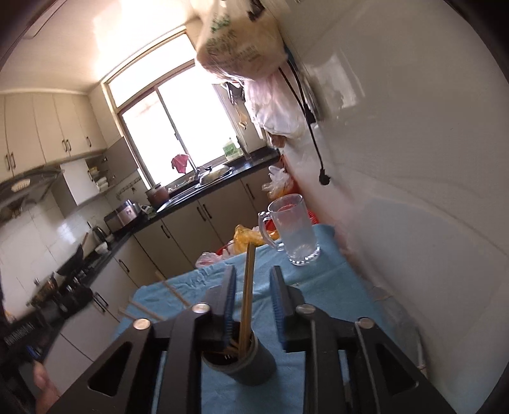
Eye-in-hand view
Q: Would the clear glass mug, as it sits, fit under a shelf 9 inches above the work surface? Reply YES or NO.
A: YES
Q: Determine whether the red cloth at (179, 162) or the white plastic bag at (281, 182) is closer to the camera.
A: the white plastic bag
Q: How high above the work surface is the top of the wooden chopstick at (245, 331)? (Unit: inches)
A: 8 inches
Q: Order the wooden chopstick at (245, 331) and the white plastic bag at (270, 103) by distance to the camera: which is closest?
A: the wooden chopstick
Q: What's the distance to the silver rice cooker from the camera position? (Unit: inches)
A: 60 inches
